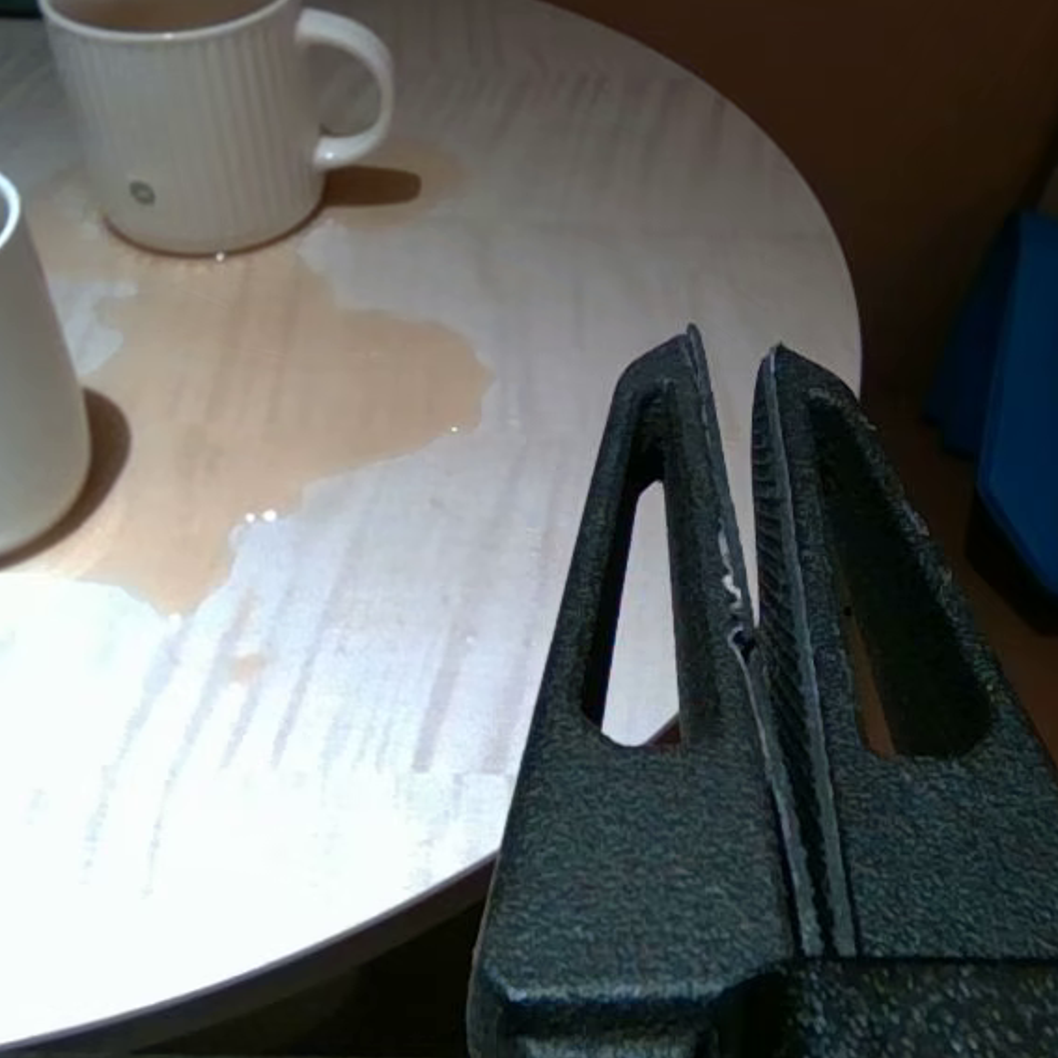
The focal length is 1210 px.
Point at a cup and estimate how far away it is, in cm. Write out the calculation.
Position in the image: (189, 96)
Edge pixels: (77, 124), (379, 39)
Apparent size = √((379 - 77)² + (124 - 39)²) = 314 px
True size ≈ 11.4 cm
Depth = focal length · true size / apparent size = 1210 · 11.4 / 314 = 43.9 cm
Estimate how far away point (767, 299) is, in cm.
45.3
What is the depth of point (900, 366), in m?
0.949
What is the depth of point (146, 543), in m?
0.367
